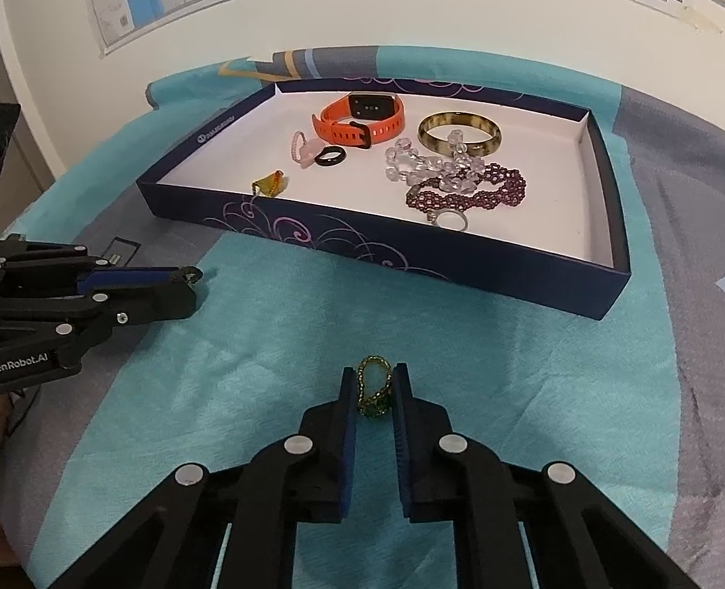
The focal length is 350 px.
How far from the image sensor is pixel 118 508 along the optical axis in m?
0.102

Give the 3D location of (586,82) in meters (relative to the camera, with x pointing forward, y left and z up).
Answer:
(0.240, -0.212, 0.202)

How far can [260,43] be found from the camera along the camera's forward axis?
367 mm

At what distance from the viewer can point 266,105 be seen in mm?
305

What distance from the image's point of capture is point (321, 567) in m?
0.089

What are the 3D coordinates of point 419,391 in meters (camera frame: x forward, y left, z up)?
(0.127, -0.021, -0.036)

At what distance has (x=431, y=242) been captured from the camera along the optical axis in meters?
0.142

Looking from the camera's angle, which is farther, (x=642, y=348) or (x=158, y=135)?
(x=158, y=135)

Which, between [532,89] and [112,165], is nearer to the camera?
[532,89]

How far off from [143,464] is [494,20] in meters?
0.429

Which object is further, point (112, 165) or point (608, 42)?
point (112, 165)

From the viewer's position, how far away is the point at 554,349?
12.8cm

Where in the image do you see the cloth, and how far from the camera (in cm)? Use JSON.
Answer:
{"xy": [254, 383], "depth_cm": 13.7}

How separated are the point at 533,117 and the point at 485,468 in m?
0.268

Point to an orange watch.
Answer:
(363, 122)

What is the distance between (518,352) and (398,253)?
6.7 cm

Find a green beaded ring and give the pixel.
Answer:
[373, 389]

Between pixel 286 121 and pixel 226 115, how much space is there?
0.187 ft

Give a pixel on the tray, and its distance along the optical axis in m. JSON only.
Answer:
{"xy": [484, 262], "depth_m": 0.138}

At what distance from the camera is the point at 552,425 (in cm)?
10.9

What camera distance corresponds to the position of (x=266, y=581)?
43mm
